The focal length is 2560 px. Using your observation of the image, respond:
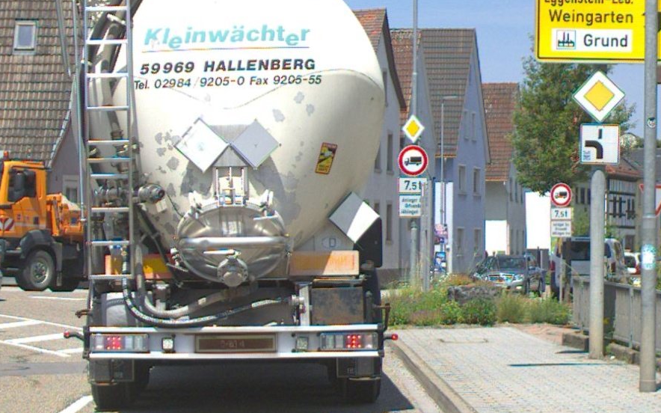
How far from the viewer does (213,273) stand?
65.6 ft

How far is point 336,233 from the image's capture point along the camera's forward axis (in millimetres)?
20262

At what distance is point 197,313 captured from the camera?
1995 centimetres

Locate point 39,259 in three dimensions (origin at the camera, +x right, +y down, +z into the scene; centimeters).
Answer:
(-669, 120, 5890)

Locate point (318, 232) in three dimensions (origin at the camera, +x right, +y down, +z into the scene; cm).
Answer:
(-10, 20, 1994)

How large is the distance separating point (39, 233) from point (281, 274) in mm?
38518

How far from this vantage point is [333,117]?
1975 cm

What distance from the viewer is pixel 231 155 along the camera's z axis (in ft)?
64.1

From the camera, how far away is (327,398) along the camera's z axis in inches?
936

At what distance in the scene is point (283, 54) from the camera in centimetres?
1967

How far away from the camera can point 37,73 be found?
238 feet

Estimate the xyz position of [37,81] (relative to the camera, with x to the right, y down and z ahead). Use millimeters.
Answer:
(-8264, -3505, 72403)

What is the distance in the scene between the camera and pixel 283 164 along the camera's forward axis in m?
19.5
